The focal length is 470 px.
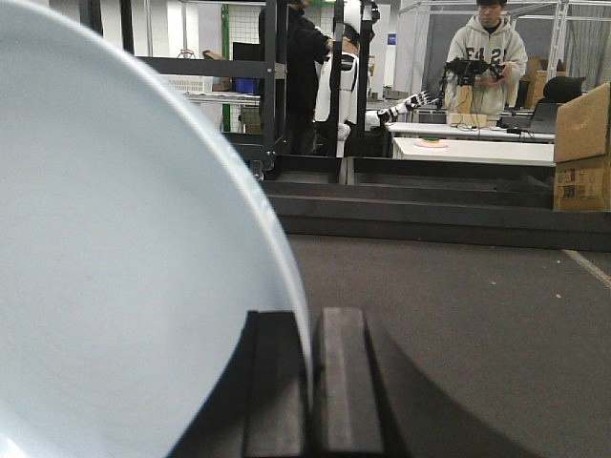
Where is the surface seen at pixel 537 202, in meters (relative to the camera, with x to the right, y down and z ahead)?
(0.575, -0.026, 1.174)

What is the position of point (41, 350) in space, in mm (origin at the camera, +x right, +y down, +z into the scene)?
(-88, 46, 159)

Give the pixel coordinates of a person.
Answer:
(487, 58)

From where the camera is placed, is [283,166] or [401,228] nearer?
[401,228]

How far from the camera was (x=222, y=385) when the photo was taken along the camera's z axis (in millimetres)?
81

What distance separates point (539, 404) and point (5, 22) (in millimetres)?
592

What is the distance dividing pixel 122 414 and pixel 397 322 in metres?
0.575

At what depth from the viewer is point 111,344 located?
0.151 metres

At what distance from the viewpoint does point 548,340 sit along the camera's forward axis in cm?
65.3

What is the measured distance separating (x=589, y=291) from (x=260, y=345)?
86.0cm

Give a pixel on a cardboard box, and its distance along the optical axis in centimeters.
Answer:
(583, 144), 101.7 centimeters

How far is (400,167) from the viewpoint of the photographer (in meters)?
1.860

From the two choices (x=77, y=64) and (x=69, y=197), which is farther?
(x=69, y=197)

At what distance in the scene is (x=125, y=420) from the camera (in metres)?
0.152

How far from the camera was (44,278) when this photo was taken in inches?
5.99

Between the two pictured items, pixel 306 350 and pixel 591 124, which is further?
pixel 591 124

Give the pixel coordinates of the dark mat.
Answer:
(476,323)

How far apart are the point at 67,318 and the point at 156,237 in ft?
0.150

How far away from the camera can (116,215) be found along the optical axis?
0.140m

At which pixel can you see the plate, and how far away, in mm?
(123, 266), 144 mm

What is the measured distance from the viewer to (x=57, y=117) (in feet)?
0.439
